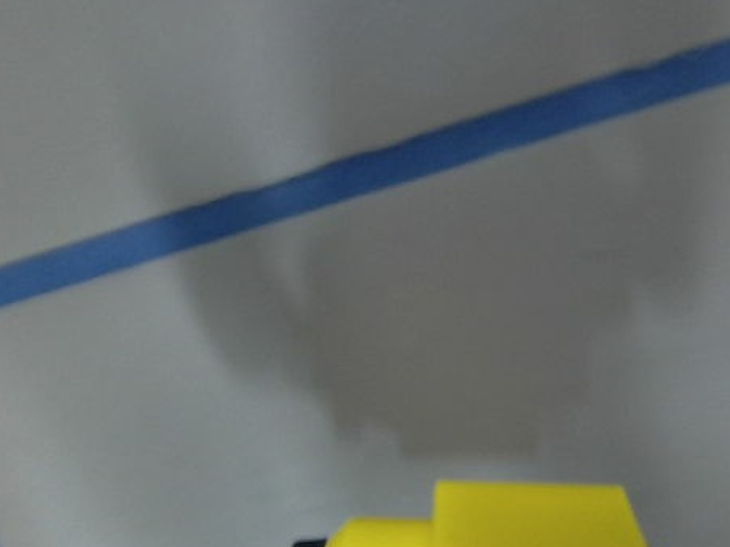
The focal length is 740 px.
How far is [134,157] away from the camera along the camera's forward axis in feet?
0.63

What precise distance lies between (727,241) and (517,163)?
0.194 ft

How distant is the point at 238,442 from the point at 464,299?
0.08 meters

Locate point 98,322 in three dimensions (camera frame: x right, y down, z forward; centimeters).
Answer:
(-7.1, 1.3, 20.3)

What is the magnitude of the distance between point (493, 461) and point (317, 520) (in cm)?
5.4

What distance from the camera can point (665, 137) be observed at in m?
0.18

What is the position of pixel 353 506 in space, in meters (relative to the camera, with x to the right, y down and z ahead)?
(-0.003, 0.067, 0.212)

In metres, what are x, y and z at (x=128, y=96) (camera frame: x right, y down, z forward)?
(-0.058, -0.043, 0.188)

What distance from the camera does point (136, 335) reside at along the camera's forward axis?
0.20 meters

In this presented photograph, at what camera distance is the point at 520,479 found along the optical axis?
20.7 cm

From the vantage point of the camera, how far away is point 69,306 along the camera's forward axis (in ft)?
0.67

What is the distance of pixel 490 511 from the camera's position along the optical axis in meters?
0.13

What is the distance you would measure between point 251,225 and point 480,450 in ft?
0.29

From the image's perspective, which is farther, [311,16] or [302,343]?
[302,343]

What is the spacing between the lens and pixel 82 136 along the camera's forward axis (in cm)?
19.1

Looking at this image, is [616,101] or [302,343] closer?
[616,101]

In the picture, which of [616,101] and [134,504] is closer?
[616,101]

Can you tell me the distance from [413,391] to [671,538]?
0.295 feet

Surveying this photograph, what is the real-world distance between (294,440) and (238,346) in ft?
0.10

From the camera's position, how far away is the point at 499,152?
184 mm

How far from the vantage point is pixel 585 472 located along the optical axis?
20.6 centimetres
